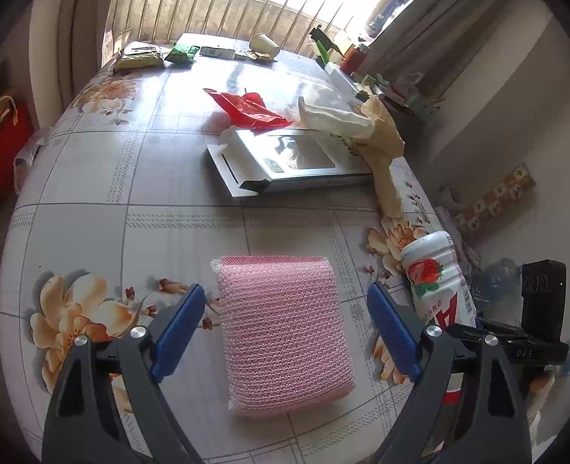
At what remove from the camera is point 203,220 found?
172mm

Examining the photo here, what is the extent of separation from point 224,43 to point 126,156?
617 mm

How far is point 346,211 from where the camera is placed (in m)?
0.244

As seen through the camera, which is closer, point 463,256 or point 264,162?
point 264,162

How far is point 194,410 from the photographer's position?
102mm

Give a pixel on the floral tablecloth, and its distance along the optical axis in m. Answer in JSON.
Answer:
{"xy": [101, 212], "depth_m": 0.135}

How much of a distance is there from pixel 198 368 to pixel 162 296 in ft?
0.174

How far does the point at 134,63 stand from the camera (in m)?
0.228

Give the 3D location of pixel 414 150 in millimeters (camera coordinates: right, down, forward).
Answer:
(820, -510, 1199)

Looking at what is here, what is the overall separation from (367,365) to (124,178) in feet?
0.867

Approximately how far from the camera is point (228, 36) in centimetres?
137.5

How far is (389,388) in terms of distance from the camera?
15.6 cm

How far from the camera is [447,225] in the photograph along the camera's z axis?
118.3cm

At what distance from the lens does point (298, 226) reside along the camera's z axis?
20.7cm

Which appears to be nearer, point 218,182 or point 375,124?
point 218,182

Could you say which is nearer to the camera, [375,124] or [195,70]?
[375,124]

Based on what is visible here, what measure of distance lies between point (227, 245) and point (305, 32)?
2195 mm

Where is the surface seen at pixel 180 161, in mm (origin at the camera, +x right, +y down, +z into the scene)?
(-99, -65, 190)
